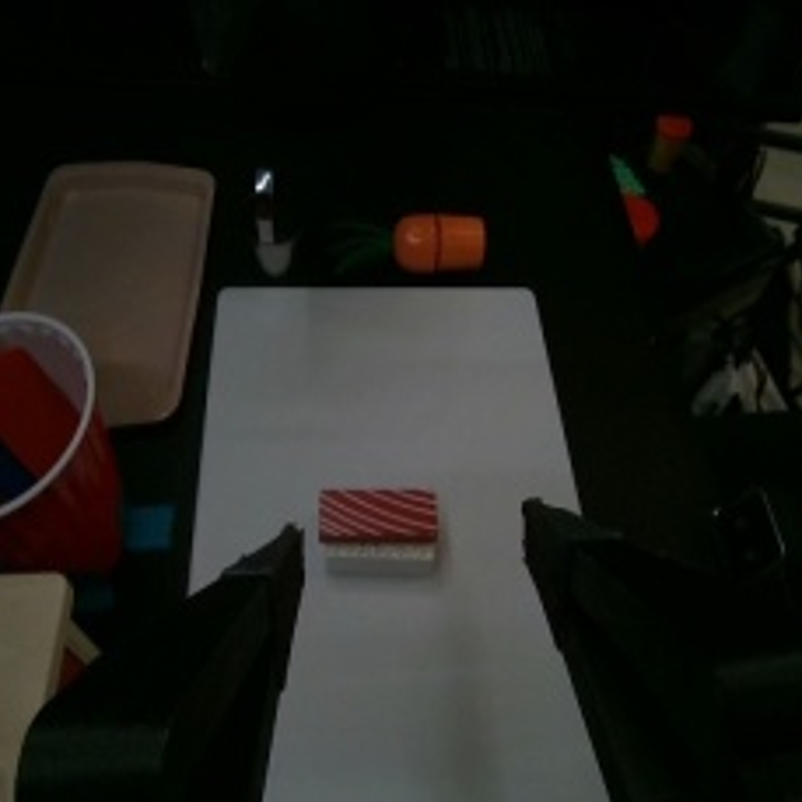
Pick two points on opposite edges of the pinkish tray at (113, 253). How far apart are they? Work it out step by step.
Real span: about 14.7 cm
Opposite edges: (15, 272), (194, 304)
Apparent span = sqrt((194 - 15)^2 + (304 - 272)^2) = 182 px
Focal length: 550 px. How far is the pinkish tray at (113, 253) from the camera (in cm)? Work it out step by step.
Distance = focal length * real span / apparent span = 550 * 14.7 / 182 = 44.4 cm
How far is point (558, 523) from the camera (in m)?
0.125
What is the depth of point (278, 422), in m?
0.408
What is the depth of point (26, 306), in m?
0.435
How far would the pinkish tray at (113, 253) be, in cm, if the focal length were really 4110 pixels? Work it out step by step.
Distance = focal length * real span / apparent span = 4110 * 14.7 / 182 = 332.0 cm
